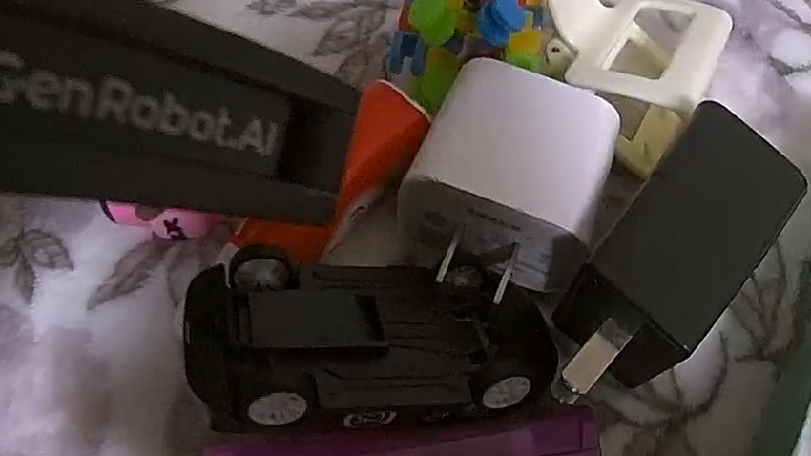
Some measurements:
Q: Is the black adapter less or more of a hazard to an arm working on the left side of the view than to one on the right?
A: less
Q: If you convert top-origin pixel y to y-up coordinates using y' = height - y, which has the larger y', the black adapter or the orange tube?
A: the orange tube
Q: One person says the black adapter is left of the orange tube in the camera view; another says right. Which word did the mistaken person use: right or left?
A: left
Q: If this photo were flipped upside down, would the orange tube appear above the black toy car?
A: no
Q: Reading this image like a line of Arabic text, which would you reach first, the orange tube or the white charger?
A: the white charger
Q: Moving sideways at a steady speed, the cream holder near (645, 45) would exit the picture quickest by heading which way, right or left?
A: right
